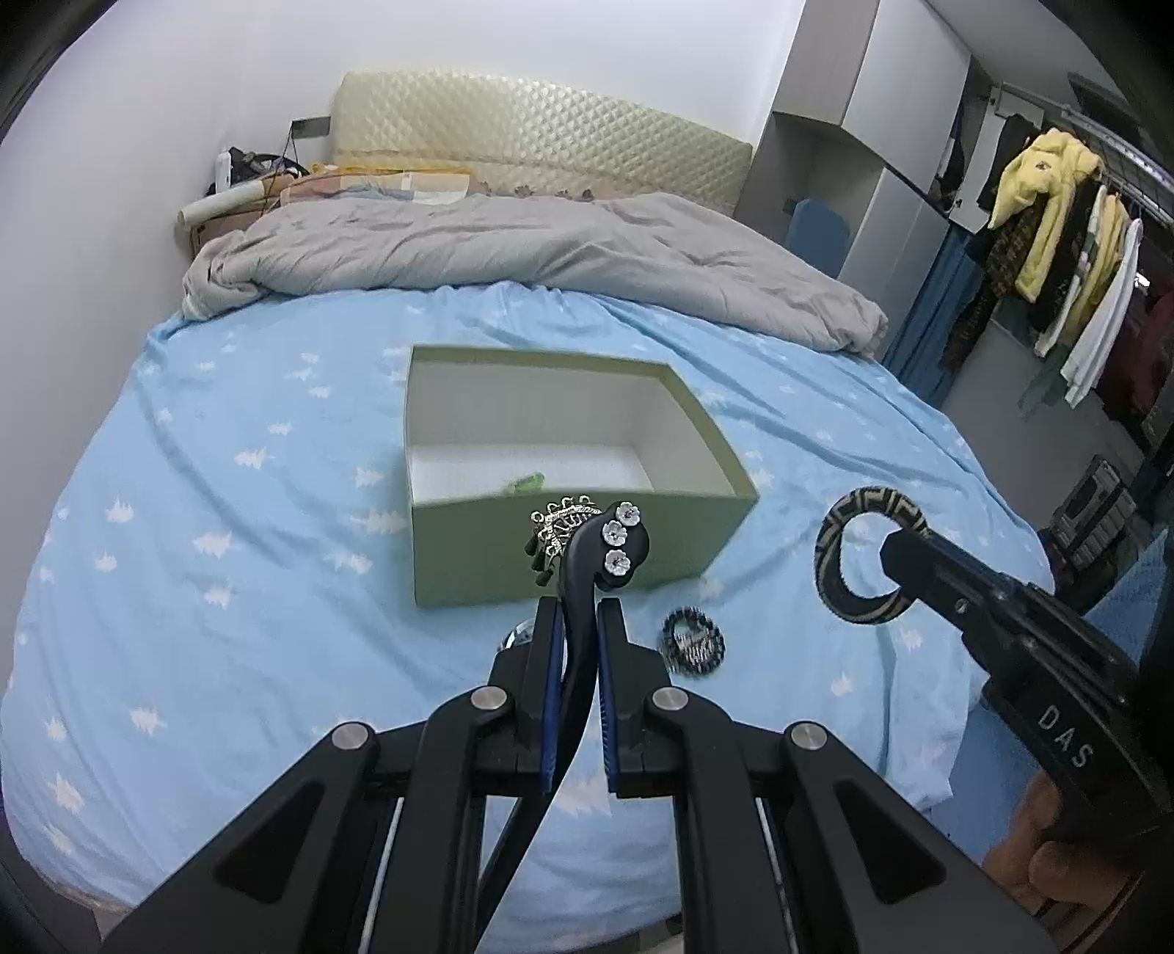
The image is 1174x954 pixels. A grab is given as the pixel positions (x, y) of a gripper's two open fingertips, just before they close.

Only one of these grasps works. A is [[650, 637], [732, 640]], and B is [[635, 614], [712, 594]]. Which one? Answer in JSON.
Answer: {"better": "A", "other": "slips"}

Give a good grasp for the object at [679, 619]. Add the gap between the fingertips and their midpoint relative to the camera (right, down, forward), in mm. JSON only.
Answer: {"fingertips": [[649, 649], [729, 626]], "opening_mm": 77, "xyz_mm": [89, 112, 332]}

